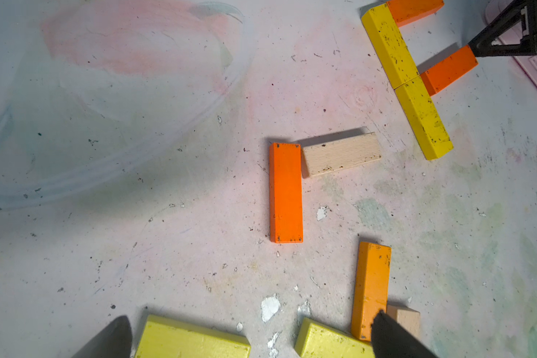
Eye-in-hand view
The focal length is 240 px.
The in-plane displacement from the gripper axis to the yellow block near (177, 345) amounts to 59 millimeters to the left and 111 millimeters down.
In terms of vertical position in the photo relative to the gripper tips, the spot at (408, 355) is further down.
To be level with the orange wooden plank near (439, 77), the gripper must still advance 248 millimeters.
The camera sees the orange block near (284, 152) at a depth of 233 millimeters.
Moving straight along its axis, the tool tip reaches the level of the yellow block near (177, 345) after 55 millimeters.
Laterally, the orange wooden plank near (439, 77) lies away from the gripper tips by 224 millimeters to the right.
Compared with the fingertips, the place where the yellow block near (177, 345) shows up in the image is lower.
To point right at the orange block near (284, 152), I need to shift 31 millimeters to the right and 1 millimeter up.
